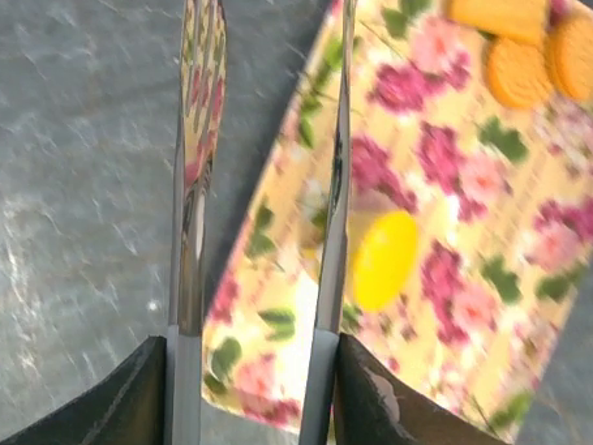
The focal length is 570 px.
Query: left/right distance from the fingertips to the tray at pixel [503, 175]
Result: Right by 154 millimetres.
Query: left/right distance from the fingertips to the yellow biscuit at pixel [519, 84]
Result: Right by 156 millimetres.
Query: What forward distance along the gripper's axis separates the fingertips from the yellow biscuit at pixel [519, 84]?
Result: Roughly 213 millimetres.
